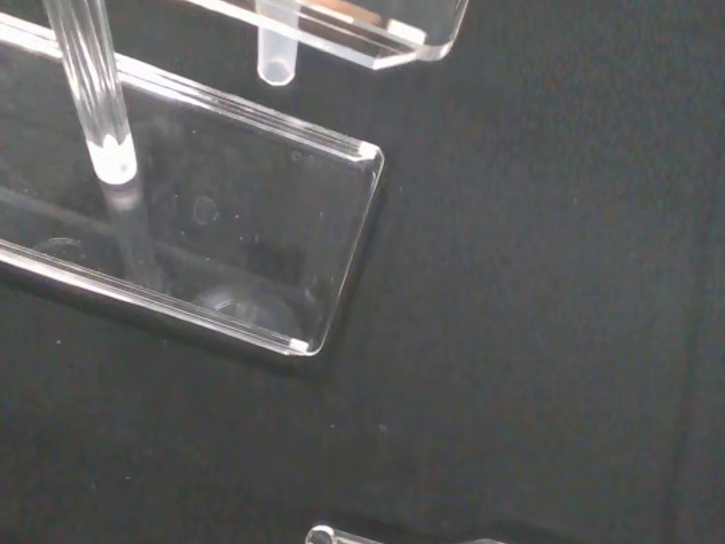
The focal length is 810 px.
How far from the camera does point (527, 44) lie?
1.254 feet

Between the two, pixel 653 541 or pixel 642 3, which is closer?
pixel 653 541

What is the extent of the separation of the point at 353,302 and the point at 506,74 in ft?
0.436

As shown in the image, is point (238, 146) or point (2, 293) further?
point (238, 146)

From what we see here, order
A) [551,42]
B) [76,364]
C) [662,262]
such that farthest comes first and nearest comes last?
[551,42], [662,262], [76,364]

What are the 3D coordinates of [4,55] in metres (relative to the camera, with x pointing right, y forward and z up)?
(-0.145, 0.335, 0.088)

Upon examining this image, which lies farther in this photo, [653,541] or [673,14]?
[673,14]

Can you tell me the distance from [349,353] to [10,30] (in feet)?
0.634

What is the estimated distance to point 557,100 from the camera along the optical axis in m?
0.374

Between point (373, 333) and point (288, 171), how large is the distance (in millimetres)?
77

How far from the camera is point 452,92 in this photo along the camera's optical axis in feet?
1.201

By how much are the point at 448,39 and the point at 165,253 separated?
7.68 inches

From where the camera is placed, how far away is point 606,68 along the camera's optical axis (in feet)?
1.264

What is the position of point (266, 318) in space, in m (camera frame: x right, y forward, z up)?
(-0.037, 0.315, -0.018)

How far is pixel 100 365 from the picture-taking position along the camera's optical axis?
29.9cm

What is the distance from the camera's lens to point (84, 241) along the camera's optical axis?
0.313 m

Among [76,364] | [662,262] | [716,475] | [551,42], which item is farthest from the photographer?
[551,42]

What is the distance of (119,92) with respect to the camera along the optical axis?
274 mm

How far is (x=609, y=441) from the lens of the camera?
1.060 ft

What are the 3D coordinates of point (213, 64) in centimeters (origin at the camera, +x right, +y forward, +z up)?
(-6.4, 35.0, 8.8)

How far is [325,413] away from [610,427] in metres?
0.114

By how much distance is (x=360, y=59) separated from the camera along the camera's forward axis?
0.154 meters

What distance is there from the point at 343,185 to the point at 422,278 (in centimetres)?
5.1
